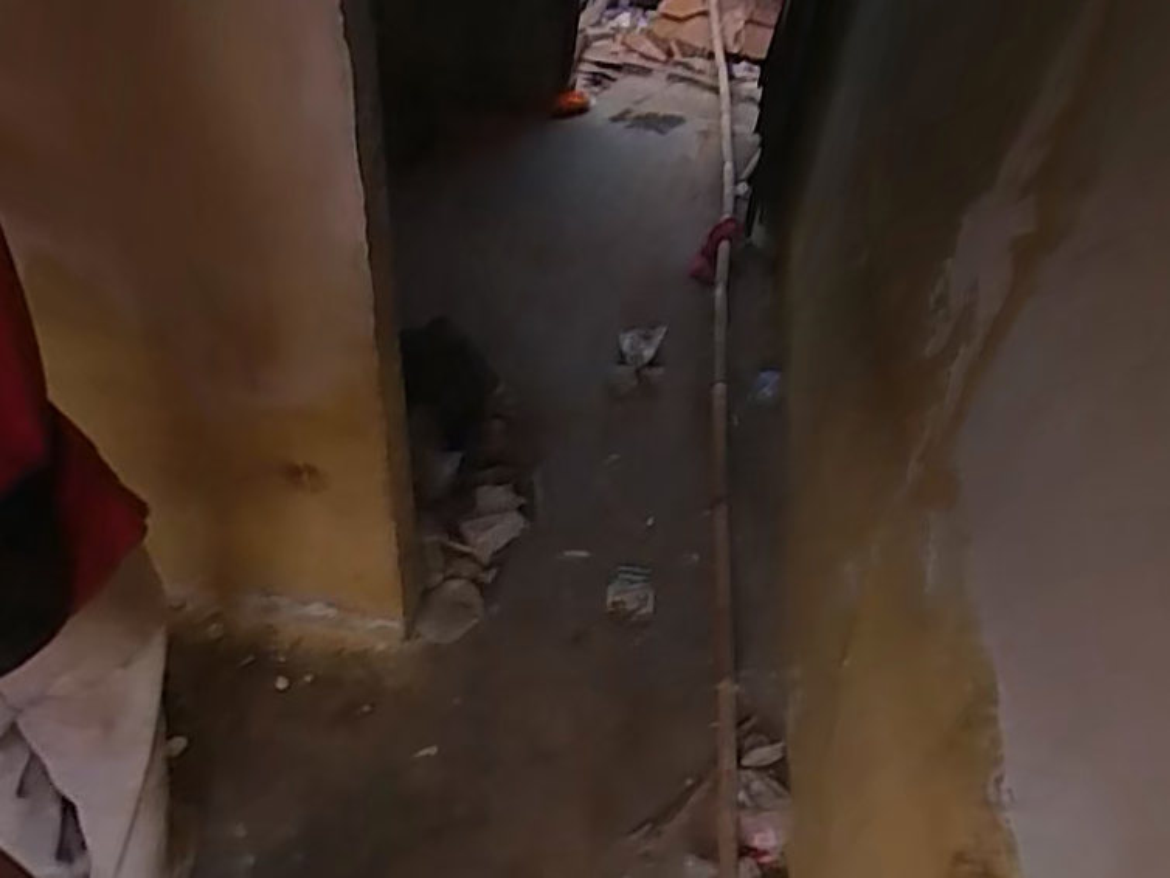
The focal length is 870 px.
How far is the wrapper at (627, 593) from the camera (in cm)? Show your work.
Edge pixels: (630, 565), (630, 620)
True size ≈ 11.2 cm
Size in the image = 620 - 565 = 55 px
Distance from the camera = focal length * true size / size in the image = 870 * 11.2 / 55 = 177.2 cm
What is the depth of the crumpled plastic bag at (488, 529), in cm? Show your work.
Edge pixels: (520, 495), (466, 550)
True size ≈ 15.7 cm
Size in the image = sqrt((520 - 466)^2 + (550 - 495)^2) = 77 px
Distance from the camera = focal length * true size / size in the image = 870 * 15.7 / 77 = 177.4 cm
